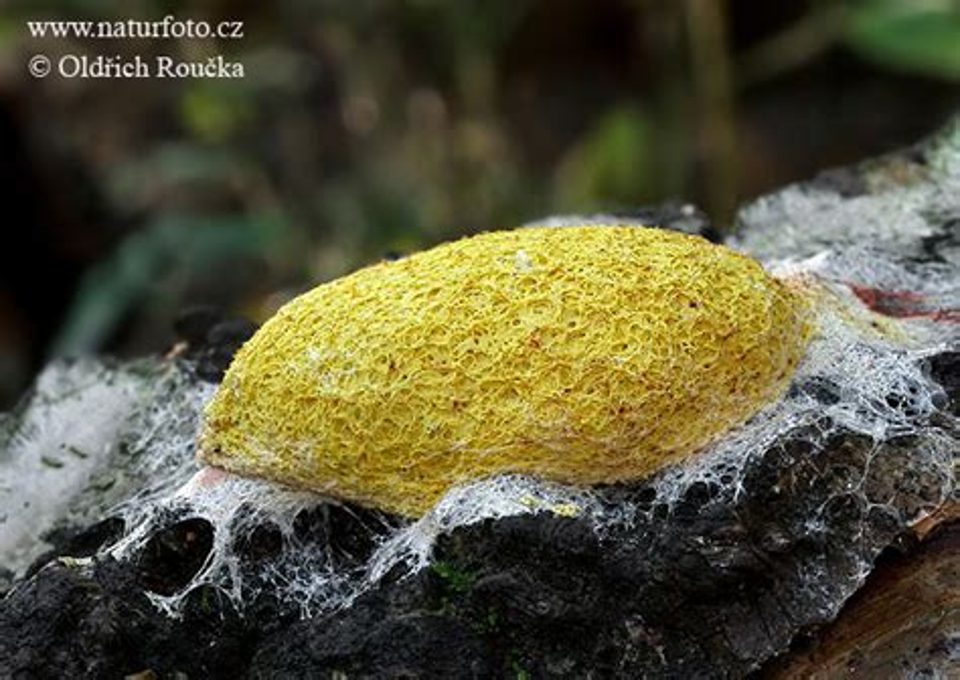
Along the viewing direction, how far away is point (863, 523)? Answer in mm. 188 mm
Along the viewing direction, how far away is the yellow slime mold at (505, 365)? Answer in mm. 196 mm
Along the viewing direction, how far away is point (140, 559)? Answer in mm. 200 mm
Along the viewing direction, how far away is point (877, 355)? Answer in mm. 207 mm
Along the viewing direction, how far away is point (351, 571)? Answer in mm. 199 mm
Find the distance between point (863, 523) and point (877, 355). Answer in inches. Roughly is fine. 1 in
